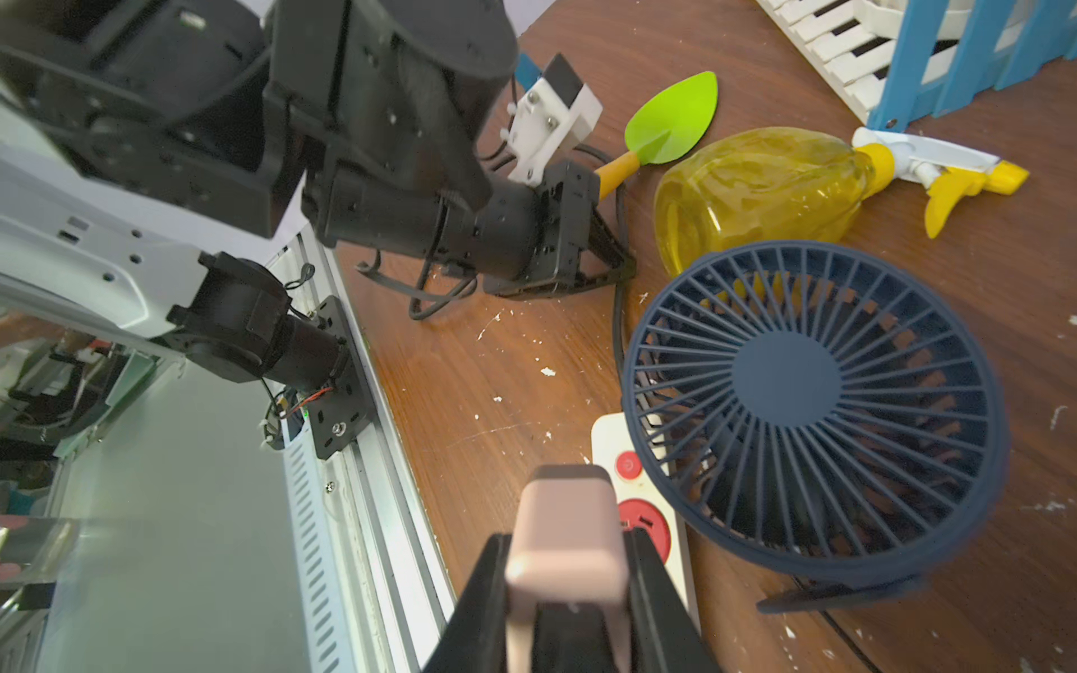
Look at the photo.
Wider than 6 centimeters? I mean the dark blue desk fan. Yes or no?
yes
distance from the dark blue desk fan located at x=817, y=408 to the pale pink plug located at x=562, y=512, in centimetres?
10.7 centimeters
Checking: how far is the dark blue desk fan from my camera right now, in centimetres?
13.6 centimeters
